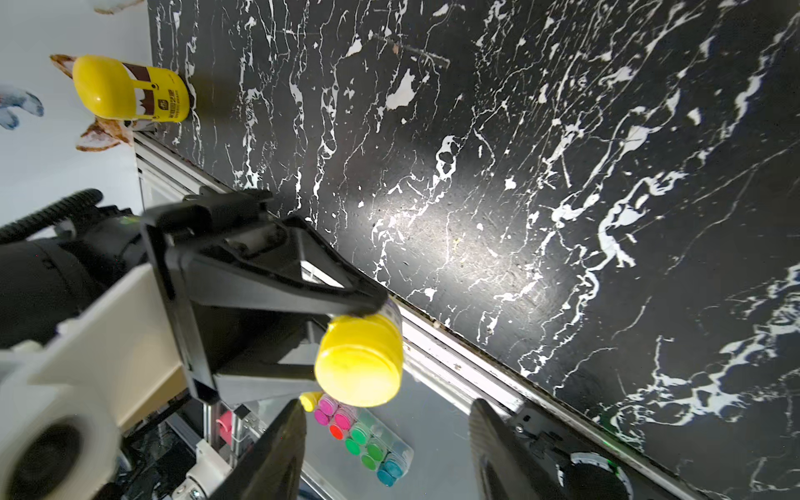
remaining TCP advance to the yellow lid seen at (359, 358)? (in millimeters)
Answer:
12 mm
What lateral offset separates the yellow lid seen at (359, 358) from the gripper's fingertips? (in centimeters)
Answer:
left by 1.1 cm
